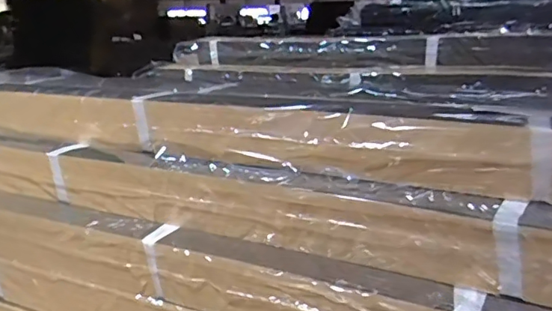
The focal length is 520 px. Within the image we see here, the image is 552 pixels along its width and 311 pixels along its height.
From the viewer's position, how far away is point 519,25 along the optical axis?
2006 millimetres

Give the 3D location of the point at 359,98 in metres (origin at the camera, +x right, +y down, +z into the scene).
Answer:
(0.099, -0.068, 0.640)

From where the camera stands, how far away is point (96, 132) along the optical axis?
691 mm

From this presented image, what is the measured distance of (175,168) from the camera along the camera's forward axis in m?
0.61

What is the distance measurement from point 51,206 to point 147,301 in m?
0.21

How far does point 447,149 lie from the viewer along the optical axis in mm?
501

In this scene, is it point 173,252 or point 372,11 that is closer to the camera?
point 173,252

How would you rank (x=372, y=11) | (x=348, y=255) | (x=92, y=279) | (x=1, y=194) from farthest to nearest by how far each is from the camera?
(x=372, y=11) > (x=1, y=194) > (x=92, y=279) > (x=348, y=255)

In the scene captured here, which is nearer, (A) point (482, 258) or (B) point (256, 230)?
(A) point (482, 258)

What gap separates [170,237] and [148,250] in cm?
5.2

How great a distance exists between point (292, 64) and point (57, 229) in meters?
0.80

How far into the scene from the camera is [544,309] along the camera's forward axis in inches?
17.44

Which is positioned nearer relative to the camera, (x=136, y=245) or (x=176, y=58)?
(x=136, y=245)

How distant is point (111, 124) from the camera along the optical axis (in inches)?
26.71

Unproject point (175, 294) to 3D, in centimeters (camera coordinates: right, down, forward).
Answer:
(-11.0, 15.1, 55.9)

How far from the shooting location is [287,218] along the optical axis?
1.761 feet

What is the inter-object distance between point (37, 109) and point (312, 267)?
470 millimetres

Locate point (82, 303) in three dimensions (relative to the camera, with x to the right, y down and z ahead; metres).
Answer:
(-0.238, 0.182, 0.625)

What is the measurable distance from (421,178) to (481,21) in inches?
68.54

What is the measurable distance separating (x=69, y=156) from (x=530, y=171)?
52.3 cm

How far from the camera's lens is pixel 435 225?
0.47 m

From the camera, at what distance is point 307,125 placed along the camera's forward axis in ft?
1.81

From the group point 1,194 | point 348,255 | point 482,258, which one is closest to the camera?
point 482,258
